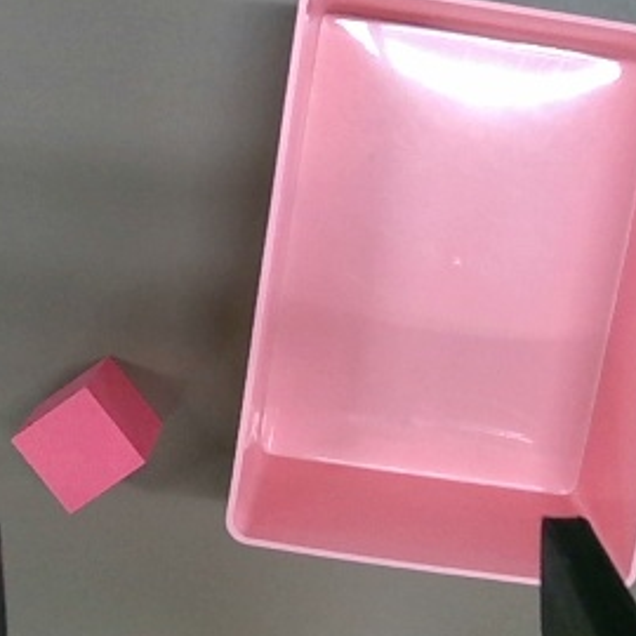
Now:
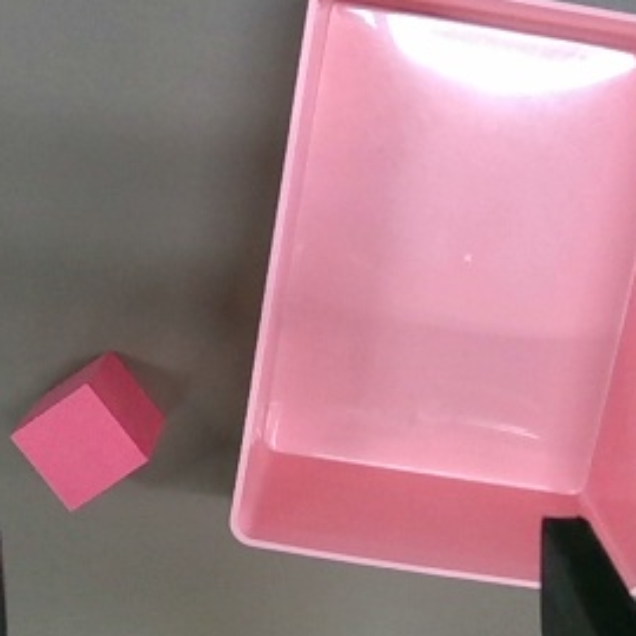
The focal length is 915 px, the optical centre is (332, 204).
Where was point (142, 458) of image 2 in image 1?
[140, 460]
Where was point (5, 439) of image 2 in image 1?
[6, 442]
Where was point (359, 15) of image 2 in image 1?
[348, 26]
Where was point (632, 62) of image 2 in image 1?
[615, 70]
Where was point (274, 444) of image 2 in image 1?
[269, 446]
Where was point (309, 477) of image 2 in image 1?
[304, 478]
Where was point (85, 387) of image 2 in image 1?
[84, 391]
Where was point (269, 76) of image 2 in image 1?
[262, 86]
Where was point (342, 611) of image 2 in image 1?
[338, 613]
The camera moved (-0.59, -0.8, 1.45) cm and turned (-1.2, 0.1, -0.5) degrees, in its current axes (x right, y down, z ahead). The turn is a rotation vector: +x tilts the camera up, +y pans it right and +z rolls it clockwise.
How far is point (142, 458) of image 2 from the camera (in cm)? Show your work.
Match in image 1: (140, 460)
Lens distortion: small
Without the rotation = (140, 460) rotated by (1.2, -0.1, 0.5) degrees = (137, 438)
Disparity in y = 438 − 458 = -20 px
Pixels from centre = 438 − 204 = 234 px
Depth = (focal length × move down − pixels from centre × move ahead) ÷ disparity = (915 × (-0.8) − 234 × 1.45) ÷ (-20) = (-732 − 339.3) ÷ (-20) = -1071.3 ÷ (-20) = 53.6 cm
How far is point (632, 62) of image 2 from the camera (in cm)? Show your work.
Match in image 1: (615, 70)
Lens distortion: small
Without the rotation = (615, 70) rotated by (1.2, -0.1, 0.5) degrees = (615, 53)
Disparity in x = 615 − 632 = -17 px
Pixels from centre = 615 − 332 = 283 px
Depth = (focal length × move right − pixels from centre × move ahead) ÷ disparity = (915 × (-0.59) − 283 × 1.45) ÷ (-17) = (-539.85 − 410.35) ÷ (-17) = -950.2 ÷ (-17) = 55.9 cm
